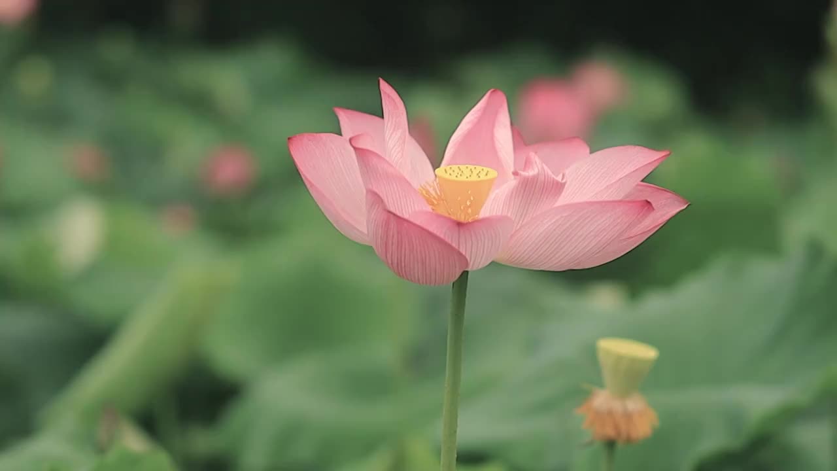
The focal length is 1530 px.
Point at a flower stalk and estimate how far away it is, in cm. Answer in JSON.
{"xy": [453, 371], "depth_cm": 75.4}
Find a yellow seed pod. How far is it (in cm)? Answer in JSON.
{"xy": [624, 364], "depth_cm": 87.3}
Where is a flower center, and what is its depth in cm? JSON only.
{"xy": [460, 191], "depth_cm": 79.4}
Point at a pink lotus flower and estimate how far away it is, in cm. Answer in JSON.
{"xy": [478, 193], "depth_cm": 79.6}
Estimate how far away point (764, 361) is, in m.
1.248
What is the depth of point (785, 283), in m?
1.291
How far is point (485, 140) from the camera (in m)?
0.873
